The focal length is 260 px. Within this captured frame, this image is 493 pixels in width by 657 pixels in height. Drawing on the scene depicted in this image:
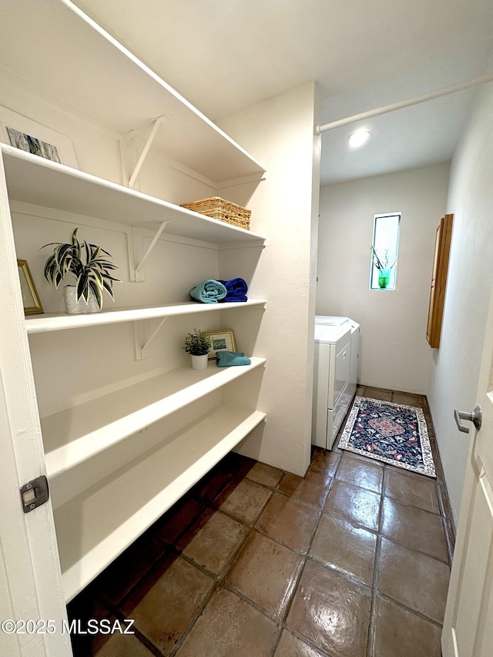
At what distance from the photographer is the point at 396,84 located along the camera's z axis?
1529 millimetres

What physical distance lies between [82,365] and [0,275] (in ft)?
2.31

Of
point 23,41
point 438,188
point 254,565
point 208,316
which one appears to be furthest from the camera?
point 438,188

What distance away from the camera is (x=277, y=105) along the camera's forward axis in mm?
1544

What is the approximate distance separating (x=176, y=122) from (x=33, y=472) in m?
1.37

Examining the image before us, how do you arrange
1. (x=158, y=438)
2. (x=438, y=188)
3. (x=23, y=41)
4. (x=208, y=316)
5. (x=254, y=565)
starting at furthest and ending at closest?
(x=438, y=188) > (x=208, y=316) > (x=158, y=438) > (x=254, y=565) > (x=23, y=41)

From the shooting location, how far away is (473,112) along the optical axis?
69.4 inches

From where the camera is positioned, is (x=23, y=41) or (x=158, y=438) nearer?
(x=23, y=41)

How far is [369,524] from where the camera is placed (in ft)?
4.72

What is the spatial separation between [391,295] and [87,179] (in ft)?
10.5

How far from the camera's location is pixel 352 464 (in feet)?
6.36

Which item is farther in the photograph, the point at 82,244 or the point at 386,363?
the point at 386,363

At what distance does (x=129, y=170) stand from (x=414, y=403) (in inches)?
130

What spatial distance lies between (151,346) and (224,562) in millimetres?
1131

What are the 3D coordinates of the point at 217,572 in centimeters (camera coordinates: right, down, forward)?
(-13, 113, 120)

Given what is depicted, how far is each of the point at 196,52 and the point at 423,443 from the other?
9.83ft

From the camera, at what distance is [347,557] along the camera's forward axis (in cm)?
127

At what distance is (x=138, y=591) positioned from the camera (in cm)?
112

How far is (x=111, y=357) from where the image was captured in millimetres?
1258

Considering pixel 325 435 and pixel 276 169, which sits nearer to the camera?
pixel 276 169

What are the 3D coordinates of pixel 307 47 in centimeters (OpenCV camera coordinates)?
(29, -135, 124)

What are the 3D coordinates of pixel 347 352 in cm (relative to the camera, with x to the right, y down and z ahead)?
(95, 22, 242)

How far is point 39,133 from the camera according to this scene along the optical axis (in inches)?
37.9
